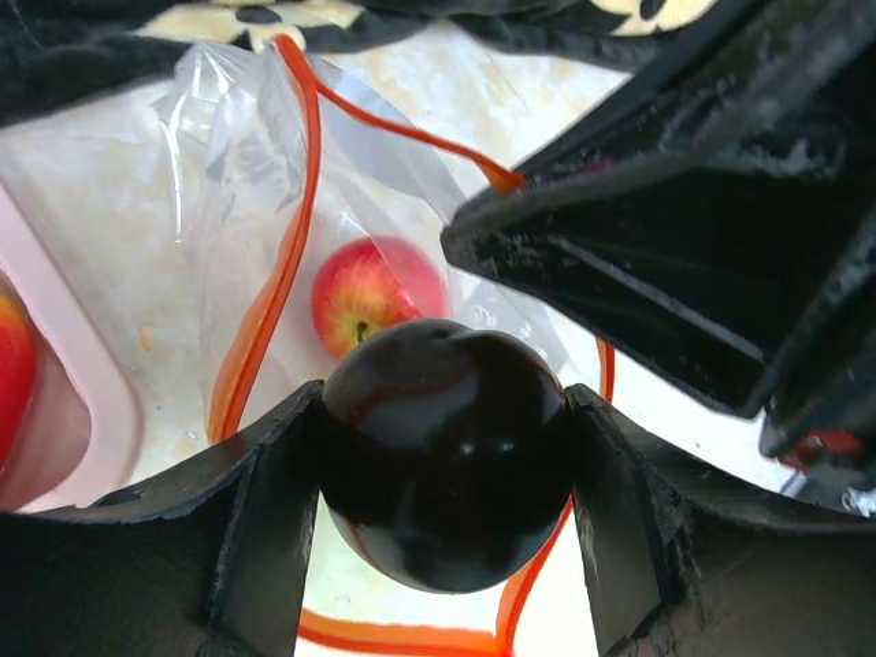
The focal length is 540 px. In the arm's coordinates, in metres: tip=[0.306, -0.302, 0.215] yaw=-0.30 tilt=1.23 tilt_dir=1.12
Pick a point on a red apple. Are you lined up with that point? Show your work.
Red apple: pixel (357, 273)
Spot straight below the gripper: (448, 398)
Offset right in the image ≈ -0.002 m
Offset up in the image ≈ 0.090 m
Image right, in the arm's axes = (cos(yaw), sin(yaw)) = (cos(-0.30), sin(-0.30)) = (0.955, -0.296)
Image up, in the arm's axes = (-sin(yaw), cos(yaw)) = (0.296, 0.955)
Move = offset right * image right + offset up * image up = -0.002 * (0.955, -0.296) + 0.090 * (0.296, 0.955) = (0.025, 0.087) m
New position = tip + move = (0.306, -0.302) + (0.025, 0.087) = (0.331, -0.215) m
Distance to move = sqrt(0.025^2 + 0.087^2) = 0.091 m
Lined up (within 0.02 m)? 0.091 >= 0.02, so no
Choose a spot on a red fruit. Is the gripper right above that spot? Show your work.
Red fruit: pixel (17, 338)
Spot straight below the gripper: (448, 398)
Offset right in the image ≈ -0.146 m
Offset up in the image ≈ 0.040 m
Image right, in the arm's axes = (cos(yaw), sin(yaw)) = (cos(-0.30), sin(-0.30)) = (0.955, -0.296)
Image up, in the arm's axes = (-sin(yaw), cos(yaw)) = (0.296, 0.955)
Move = offset right * image right + offset up * image up = -0.146 * (0.955, -0.296) + 0.040 * (0.296, 0.955) = (-0.128, 0.081) m
New position = tip + move = (0.306, -0.302) + (-0.128, 0.081) = (0.178, -0.221) m
Distance to move = sqrt((-0.128)^2 + 0.081^2) = 0.151 m
Lined up (within 0.02 m)? 0.151 >= 0.02, so no
